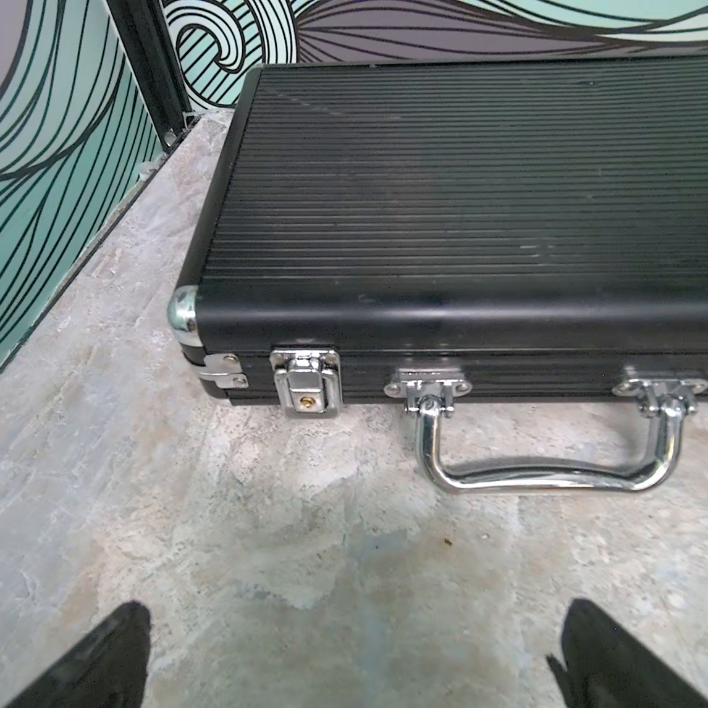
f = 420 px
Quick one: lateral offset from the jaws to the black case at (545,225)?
right 3.1 in
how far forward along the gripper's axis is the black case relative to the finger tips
4.6 in
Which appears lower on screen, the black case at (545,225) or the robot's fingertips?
the robot's fingertips
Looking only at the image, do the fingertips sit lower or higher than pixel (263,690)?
higher
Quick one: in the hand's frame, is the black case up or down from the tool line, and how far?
up 2.5 in
